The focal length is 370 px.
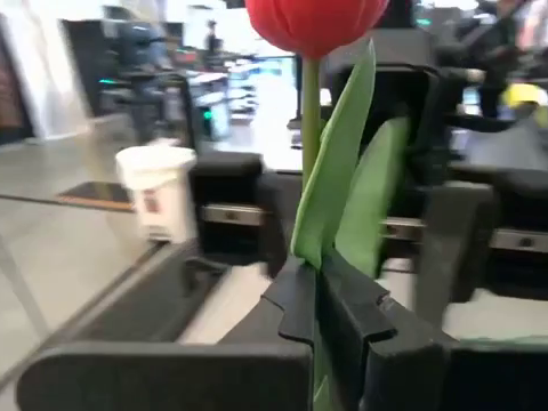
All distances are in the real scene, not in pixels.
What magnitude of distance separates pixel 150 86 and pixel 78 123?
203.6 centimetres

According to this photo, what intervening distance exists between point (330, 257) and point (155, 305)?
105.0cm

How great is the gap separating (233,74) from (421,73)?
18.214 feet

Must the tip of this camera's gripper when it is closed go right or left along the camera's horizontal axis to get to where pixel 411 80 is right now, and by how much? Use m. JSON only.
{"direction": "right", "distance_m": 0.047}

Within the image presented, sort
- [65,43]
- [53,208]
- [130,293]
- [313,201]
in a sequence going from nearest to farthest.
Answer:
[313,201], [130,293], [53,208], [65,43]

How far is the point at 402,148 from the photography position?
0.564 ft

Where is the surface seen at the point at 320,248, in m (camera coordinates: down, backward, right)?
(0.011, -0.099, 0.012)

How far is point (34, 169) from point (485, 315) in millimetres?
4647

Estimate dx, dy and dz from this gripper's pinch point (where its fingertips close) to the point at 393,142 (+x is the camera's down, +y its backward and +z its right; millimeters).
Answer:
(-49, -58, 42)

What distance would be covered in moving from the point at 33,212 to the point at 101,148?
1.826 meters

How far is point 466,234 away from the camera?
14.5cm

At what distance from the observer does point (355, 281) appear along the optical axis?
81 mm

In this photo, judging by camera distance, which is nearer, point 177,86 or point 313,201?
point 313,201

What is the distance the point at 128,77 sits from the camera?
12.864 ft

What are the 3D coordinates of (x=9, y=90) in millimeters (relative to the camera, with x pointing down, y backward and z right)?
(-1441, -4669, -3319)

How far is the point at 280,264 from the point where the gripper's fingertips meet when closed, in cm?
7.3

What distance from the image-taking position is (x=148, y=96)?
420.3 cm

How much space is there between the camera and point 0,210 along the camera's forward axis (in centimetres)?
313.0

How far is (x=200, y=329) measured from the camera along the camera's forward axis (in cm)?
56.2

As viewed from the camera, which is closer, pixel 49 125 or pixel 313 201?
pixel 313 201

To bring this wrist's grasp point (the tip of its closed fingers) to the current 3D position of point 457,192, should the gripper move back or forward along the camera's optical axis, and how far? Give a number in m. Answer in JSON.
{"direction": "forward", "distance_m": 0.040}

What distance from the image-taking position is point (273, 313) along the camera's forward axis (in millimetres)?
67

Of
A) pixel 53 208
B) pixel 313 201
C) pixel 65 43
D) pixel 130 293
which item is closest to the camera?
pixel 313 201

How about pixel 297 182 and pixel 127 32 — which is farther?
pixel 127 32

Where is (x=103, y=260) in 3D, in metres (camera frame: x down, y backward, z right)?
(0.353, -2.360, -1.085)

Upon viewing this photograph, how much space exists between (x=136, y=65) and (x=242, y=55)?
75.95 inches

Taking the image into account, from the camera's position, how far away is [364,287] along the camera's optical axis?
79 mm
